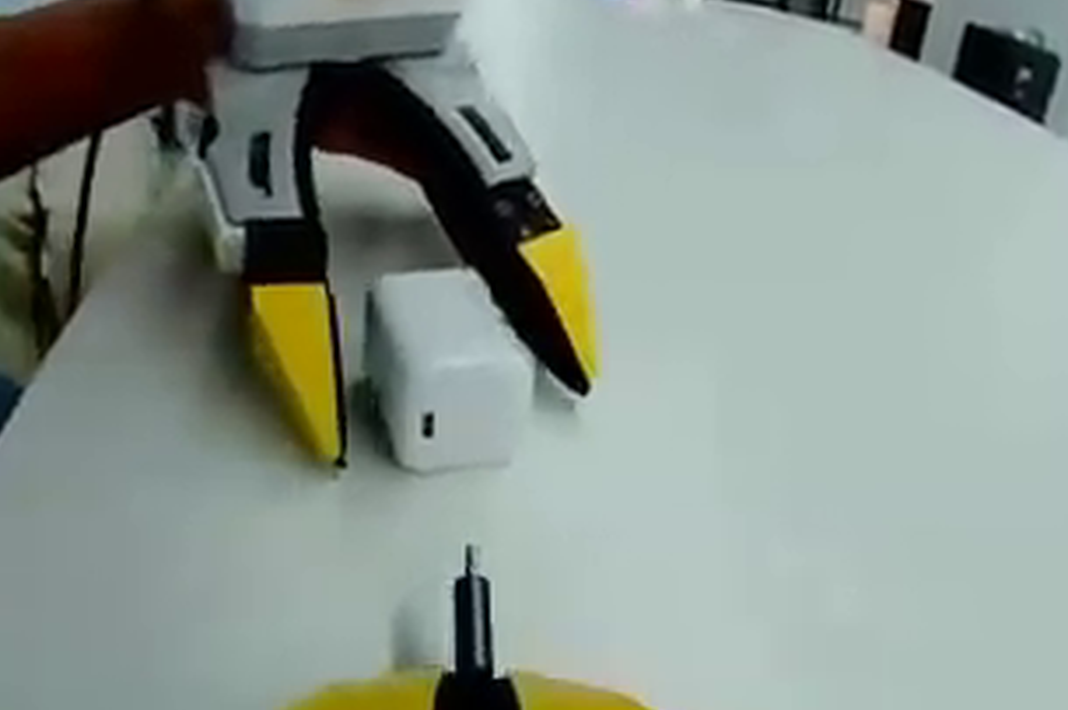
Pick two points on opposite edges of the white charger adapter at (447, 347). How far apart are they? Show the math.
Actual span: about 5.5 cm
Opposite edges: (439, 269), (461, 467)
Apparent span = sqrt((461 - 439)^2 + (467 - 269)^2) = 199 px
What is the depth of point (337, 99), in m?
0.25
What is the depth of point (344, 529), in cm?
17.4
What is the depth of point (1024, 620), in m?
0.15
